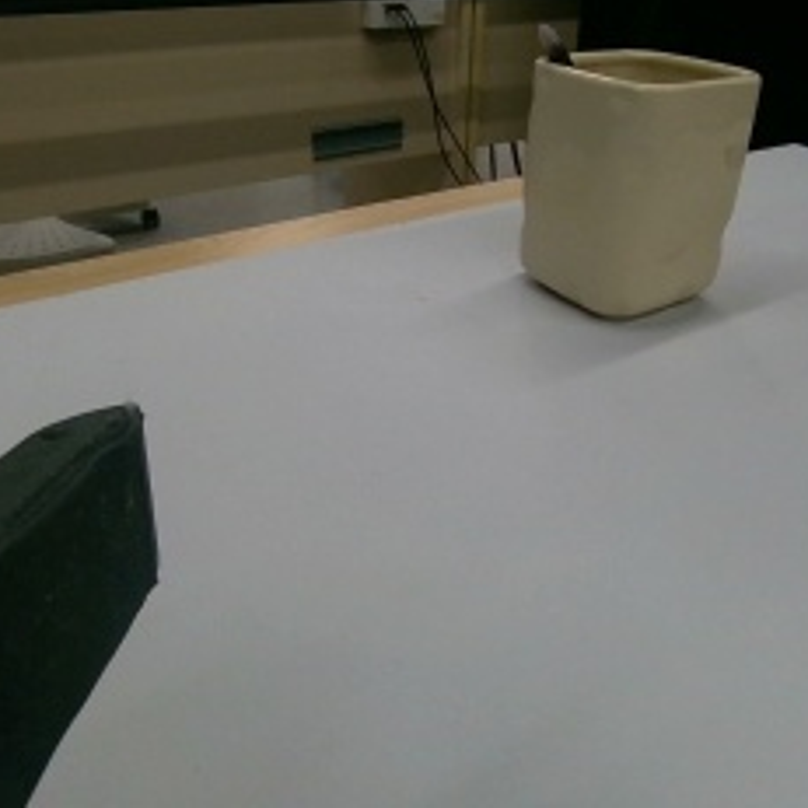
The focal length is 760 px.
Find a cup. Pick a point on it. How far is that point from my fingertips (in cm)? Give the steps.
Where the fingertips would meet: pixel (488, 439), depth ~ 11.4 cm
Cup: pixel (641, 113), depth ~ 30.4 cm
Forward = object depth - fingertip depth = 30.4 - 11.4 = 19.0 cm
Right of the fingertips ~ 7.8 cm
Down from the fingertips ~ -11.8 cm
Total distance = sqrt(forward**2 + right**2 + down**2) = sqrt(19.0**2 + 7.8**2 + (-11.8)**2) = 23.7 cm
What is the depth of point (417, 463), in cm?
26.7
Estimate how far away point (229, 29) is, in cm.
133.4
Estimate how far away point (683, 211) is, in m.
0.336
